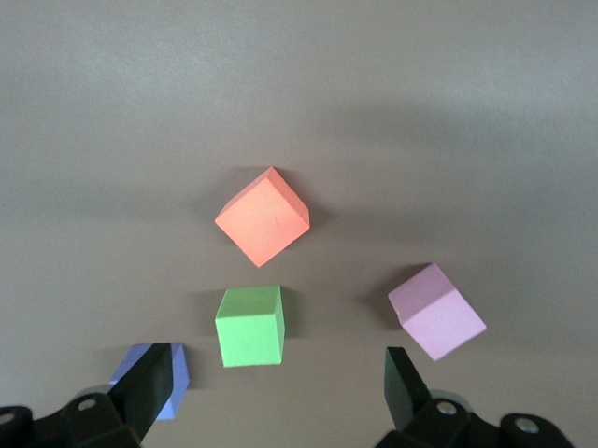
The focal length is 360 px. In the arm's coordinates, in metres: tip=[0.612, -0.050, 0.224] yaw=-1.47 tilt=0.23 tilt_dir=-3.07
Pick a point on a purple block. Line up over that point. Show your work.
Purple block: at (433, 310)
Spot straight below the gripper: (291, 237)
Gap right in the picture: about 0.137 m
Gap up in the picture: about -0.078 m
Picture right, in the arm's axes = (cos(yaw), sin(yaw)) = (cos(-1.47), sin(-1.47)) = (0.101, -0.995)
Picture up, in the arm's axes = (-sin(yaw), cos(yaw)) = (0.995, 0.101)
Move = gap right * picture right + gap up * picture up = 0.137 * (0.101, -0.995) + (-0.078) * (0.995, 0.101) = (-0.064, -0.144) m
Goal = tip + move = (0.612, -0.050) + (-0.064, -0.144) = (0.548, -0.194) m
Length of the move = sqrt((-0.064)^2 + (-0.144)^2) = 0.158 m
Lined up to begin with (within 0.02 m)? 0.158 >= 0.02, so no
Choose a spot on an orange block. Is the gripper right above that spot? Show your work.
Orange block: at (264, 218)
Spot straight below the gripper: (291, 237)
Gap right in the picture: about -0.022 m
Gap up in the picture: about 0.018 m
Picture right, in the arm's axes = (cos(yaw), sin(yaw)) = (cos(-1.47), sin(-1.47)) = (0.101, -0.995)
Picture up, in the arm's axes = (-sin(yaw), cos(yaw)) = (0.995, 0.101)
Move = gap right * picture right + gap up * picture up = -0.022 * (0.101, -0.995) + 0.018 * (0.995, 0.101) = (0.016, 0.024) m
Goal = tip + move = (0.612, -0.050) + (0.016, 0.024) = (0.628, -0.026) m
Length of the move = sqrt(0.016^2 + 0.024^2) = 0.029 m
Lined up (within 0.02 m)? 0.029 >= 0.02, so no
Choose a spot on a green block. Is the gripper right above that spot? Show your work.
Green block: at (249, 319)
Spot straight below the gripper: (291, 237)
Gap right in the picture: about -0.043 m
Gap up in the picture: about -0.086 m
Picture right, in the arm's axes = (cos(yaw), sin(yaw)) = (cos(-1.47), sin(-1.47)) = (0.101, -0.995)
Picture up, in the arm's axes = (-sin(yaw), cos(yaw)) = (0.995, 0.101)
Move = gap right * picture right + gap up * picture up = -0.043 * (0.101, -0.995) + (-0.086) * (0.995, 0.101) = (-0.090, 0.034) m
Goal = tip + move = (0.612, -0.050) + (-0.090, 0.034) = (0.522, -0.016) m
Length of the move = sqrt((-0.090)^2 + 0.034^2) = 0.096 m
Lined up (within 0.02 m)? 0.096 >= 0.02, so no
